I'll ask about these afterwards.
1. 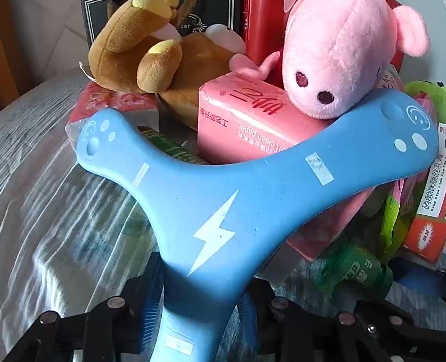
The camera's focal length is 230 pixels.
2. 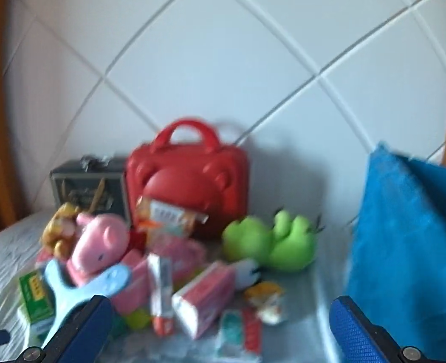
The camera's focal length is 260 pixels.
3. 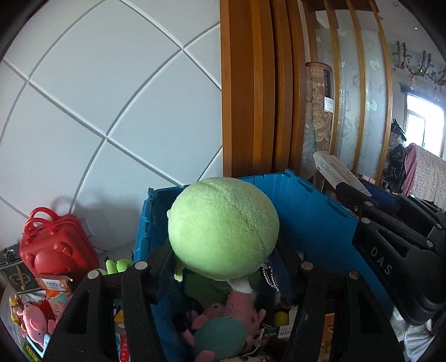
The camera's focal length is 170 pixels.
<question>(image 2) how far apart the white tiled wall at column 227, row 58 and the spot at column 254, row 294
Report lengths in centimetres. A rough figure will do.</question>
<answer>~56 cm.</answer>
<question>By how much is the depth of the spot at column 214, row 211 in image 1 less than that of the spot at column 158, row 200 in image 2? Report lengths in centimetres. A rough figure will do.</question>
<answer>49 cm.</answer>
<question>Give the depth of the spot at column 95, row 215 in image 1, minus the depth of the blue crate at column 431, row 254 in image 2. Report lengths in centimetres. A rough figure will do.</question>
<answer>3 cm.</answer>
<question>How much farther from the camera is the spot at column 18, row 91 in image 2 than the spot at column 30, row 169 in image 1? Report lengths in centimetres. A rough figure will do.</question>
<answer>50 cm.</answer>
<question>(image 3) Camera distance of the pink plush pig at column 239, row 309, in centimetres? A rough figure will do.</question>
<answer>~27 cm.</answer>
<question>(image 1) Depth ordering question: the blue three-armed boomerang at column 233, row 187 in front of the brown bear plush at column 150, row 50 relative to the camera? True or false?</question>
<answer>True.</answer>
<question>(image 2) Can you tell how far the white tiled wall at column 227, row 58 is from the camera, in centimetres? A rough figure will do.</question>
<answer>~63 cm.</answer>
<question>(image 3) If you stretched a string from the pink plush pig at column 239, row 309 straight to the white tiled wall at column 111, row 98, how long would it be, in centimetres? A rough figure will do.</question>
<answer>~66 cm.</answer>
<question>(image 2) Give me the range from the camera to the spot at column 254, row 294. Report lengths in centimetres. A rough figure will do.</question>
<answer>~44 cm.</answer>
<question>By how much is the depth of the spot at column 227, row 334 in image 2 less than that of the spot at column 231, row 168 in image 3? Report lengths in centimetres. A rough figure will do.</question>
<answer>30 cm.</answer>
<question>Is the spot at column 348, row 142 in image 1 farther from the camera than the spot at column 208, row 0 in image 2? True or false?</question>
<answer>False.</answer>
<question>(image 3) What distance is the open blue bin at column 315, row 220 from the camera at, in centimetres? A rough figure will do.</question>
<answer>~37 cm.</answer>
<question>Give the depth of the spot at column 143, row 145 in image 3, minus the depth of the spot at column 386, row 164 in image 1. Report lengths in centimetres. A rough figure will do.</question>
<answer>45 cm.</answer>
